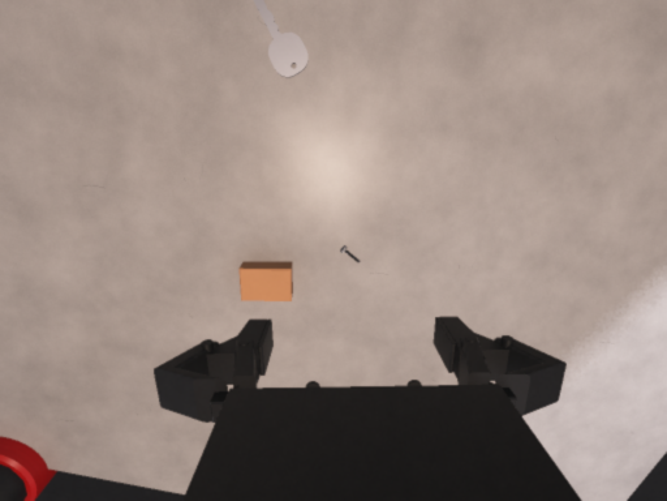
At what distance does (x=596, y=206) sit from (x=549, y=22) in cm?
15.4

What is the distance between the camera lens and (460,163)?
279 millimetres

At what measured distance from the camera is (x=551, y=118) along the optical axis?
0.271m

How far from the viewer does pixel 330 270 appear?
0.304 metres

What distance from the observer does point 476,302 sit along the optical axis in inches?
12.61

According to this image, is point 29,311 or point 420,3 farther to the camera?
point 29,311

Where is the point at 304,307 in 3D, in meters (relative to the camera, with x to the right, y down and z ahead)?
(-0.027, 0.053, 0.314)

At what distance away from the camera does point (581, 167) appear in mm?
284

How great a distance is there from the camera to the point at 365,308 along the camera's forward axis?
1.041 ft

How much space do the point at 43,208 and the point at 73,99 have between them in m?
0.092

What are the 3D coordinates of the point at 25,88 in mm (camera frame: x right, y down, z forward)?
(-226, -119, 248)

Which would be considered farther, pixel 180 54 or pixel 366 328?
pixel 366 328

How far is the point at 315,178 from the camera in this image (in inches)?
10.92

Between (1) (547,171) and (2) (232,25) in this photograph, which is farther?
(1) (547,171)

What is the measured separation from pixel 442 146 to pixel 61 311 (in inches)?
14.24

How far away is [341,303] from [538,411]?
0.253 m

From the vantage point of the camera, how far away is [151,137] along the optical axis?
262 mm
